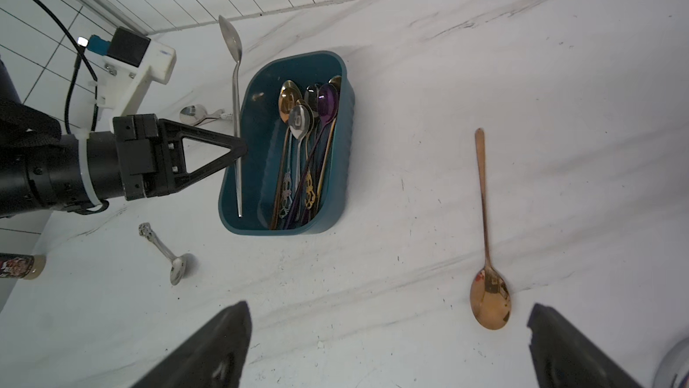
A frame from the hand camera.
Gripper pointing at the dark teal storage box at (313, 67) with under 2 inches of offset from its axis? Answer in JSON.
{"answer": false}
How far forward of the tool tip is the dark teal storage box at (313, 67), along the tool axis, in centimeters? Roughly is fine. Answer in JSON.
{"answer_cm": 39}
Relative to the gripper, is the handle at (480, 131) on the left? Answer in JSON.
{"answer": false}
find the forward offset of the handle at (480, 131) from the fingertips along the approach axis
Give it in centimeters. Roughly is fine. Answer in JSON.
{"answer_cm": 29}
